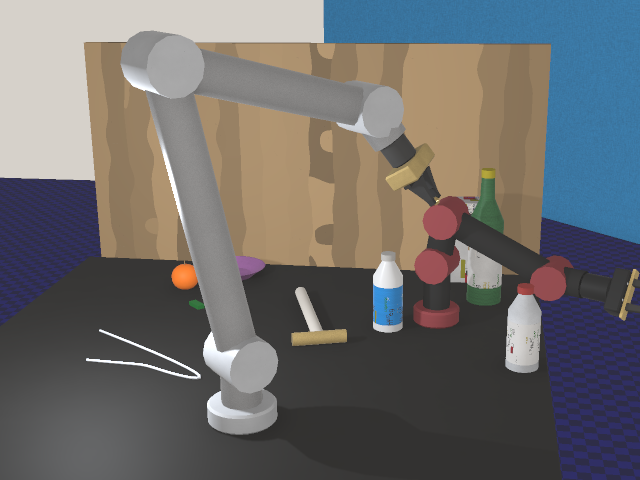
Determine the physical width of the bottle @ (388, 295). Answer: 0.06 m
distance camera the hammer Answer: 1.98 m
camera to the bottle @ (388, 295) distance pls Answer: 1.99 m
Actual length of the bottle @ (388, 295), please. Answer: 0.17 m
